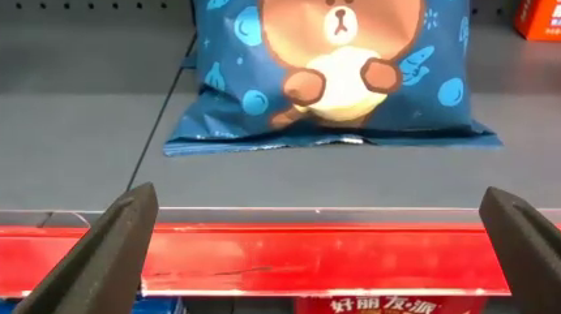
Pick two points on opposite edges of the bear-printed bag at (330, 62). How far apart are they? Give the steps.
True size ~ 15.9 cm
Edge pixels: (197, 66), (465, 58)
Size in the image = sqrt((465 - 197)**2 + (66 - 58)**2) = 268 px
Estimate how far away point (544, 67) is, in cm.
37.1
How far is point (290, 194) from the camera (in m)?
0.238
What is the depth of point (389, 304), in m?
0.562
